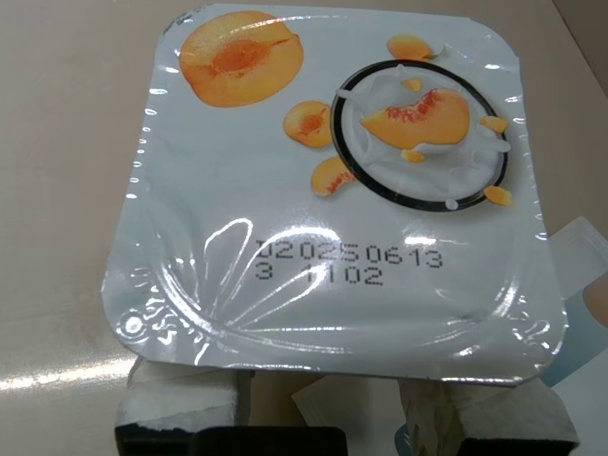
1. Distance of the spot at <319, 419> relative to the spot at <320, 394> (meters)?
About 0.007 m
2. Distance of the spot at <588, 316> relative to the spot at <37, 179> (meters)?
About 0.196 m
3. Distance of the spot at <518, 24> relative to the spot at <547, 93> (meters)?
About 0.044 m
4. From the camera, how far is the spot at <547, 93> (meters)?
About 0.209 m
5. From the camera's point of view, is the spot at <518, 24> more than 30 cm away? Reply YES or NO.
NO
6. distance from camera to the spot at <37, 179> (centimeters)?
About 15.8 cm
